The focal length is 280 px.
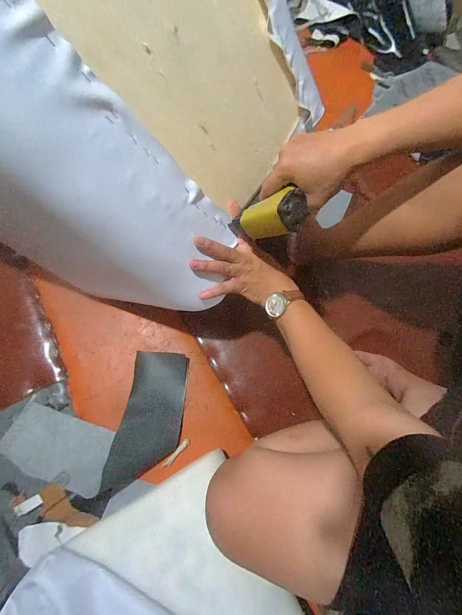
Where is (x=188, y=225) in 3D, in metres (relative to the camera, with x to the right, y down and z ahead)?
(-0.063, -0.120, 0.415)

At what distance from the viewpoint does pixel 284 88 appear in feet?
1.682

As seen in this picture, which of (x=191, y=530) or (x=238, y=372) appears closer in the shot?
(x=191, y=530)

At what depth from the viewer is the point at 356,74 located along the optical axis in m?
0.868

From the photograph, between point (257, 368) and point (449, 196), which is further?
point (257, 368)

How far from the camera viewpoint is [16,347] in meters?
0.605

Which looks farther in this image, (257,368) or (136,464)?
(257,368)

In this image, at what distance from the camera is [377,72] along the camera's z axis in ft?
2.897

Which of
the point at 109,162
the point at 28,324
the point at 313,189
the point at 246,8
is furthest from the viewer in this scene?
the point at 28,324

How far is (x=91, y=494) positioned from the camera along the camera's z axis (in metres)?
0.501

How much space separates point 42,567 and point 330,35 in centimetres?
145.3

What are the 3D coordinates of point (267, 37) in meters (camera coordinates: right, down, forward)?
(0.060, -0.440, 0.461)

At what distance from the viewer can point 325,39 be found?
90.6 centimetres

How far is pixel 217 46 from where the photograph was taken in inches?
15.94

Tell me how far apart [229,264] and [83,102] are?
0.265 meters

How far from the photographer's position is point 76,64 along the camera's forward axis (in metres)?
0.293

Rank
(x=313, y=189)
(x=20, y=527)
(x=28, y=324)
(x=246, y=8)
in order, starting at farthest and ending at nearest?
(x=28, y=324) > (x=20, y=527) > (x=246, y=8) > (x=313, y=189)

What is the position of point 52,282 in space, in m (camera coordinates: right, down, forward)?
(-0.405, -0.056, 0.636)

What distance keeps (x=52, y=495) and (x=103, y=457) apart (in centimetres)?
11.5

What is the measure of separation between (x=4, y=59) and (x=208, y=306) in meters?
0.366

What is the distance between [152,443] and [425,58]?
1.345 m

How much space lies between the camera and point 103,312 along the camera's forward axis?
24.63 inches

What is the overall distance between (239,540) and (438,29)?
54.91 inches
